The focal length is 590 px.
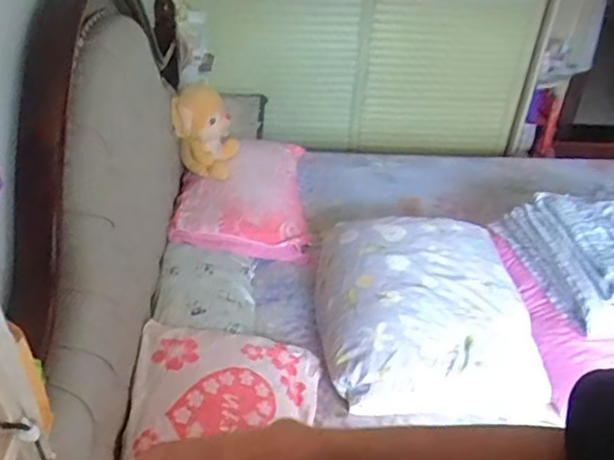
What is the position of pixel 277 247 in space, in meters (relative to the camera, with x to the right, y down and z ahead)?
(-0.100, 0.059, 1.984)

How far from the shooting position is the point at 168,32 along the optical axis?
2261 millimetres

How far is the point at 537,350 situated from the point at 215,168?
123.6 cm

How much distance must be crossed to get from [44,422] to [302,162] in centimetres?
209.9

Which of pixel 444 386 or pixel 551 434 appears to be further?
pixel 444 386

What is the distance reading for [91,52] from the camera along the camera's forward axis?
1.19 m

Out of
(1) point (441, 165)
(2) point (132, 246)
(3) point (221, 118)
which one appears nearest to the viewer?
(2) point (132, 246)

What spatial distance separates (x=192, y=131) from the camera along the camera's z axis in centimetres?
200.0

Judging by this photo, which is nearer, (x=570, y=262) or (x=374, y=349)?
(x=374, y=349)

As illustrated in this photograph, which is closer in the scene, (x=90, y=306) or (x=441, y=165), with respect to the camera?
(x=90, y=306)

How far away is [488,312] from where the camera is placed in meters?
1.59

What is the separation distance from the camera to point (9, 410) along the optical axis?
1.701 ft

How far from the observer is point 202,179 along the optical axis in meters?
2.11

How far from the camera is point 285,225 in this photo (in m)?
2.11

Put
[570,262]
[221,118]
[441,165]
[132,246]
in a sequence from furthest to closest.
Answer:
[441,165]
[221,118]
[570,262]
[132,246]

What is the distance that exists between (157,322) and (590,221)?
1.25 m

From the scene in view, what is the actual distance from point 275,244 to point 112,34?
0.82m

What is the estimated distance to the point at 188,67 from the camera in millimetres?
2497

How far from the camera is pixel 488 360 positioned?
148.3 centimetres

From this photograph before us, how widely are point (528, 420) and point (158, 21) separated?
6.144 feet

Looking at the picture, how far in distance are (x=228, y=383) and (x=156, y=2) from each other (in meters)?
1.50

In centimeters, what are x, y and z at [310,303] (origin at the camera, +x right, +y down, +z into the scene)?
(1.2, 22.1, 177.3)

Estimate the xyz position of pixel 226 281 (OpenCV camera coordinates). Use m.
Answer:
(-0.241, 0.154, 1.755)
